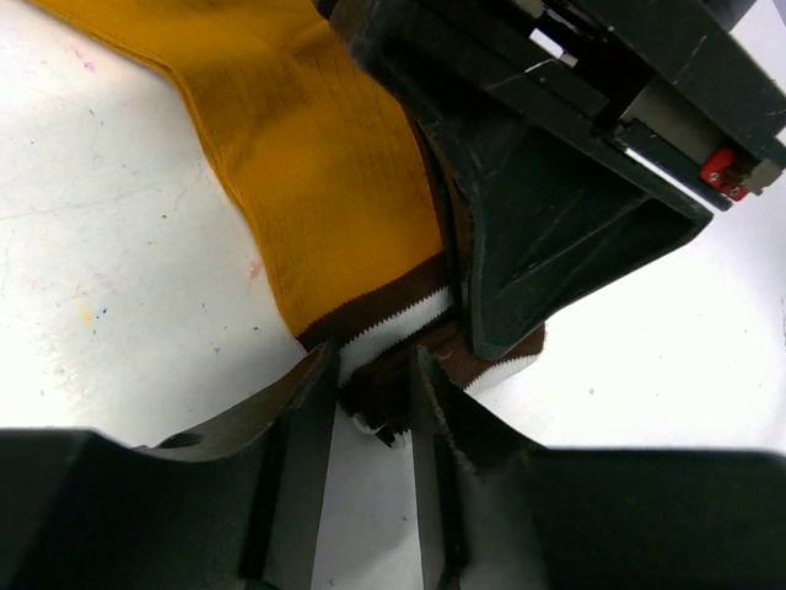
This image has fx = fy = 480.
### Check whether the sock near (310, 146) lies right of the TCP. Answer in JSON.
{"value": false}

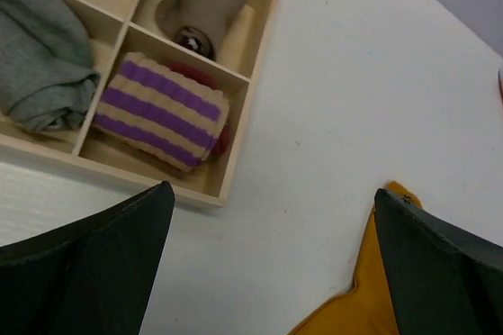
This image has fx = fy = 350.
### Check whether the sock near (353, 328) lies right of the TCP. Answer in JSON.
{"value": true}

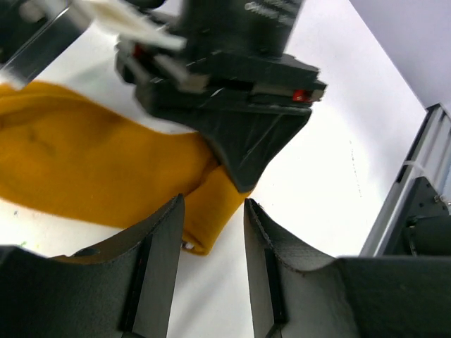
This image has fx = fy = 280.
### Check whether the mustard sock near (77, 161) lies right of the TCP. Answer in JSON.
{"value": false}

